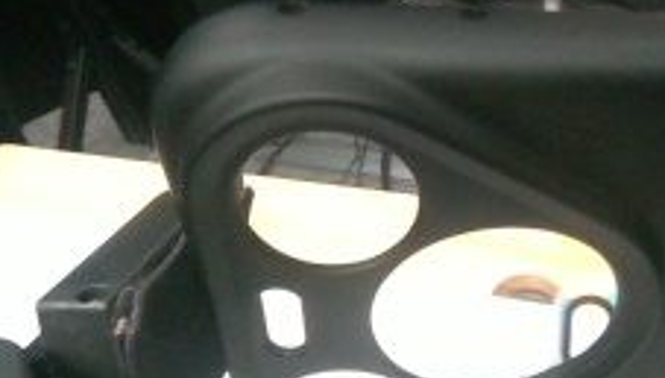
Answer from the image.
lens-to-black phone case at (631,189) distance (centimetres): 6.4
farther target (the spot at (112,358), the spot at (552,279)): spot at (552,279)
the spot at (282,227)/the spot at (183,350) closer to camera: spot at (183,350)
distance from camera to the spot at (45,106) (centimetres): 159.8
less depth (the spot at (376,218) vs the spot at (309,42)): spot at (309,42)
